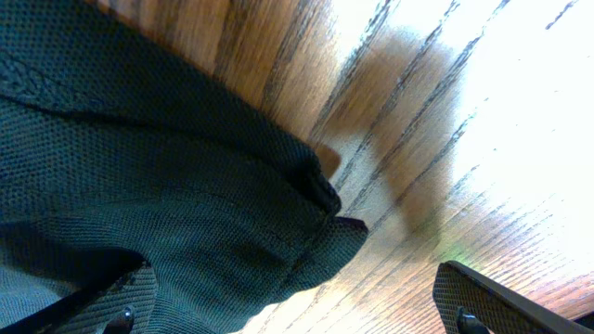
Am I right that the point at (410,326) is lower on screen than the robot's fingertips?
Yes

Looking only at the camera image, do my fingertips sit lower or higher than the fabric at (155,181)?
Lower

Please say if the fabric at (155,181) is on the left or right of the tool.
Left

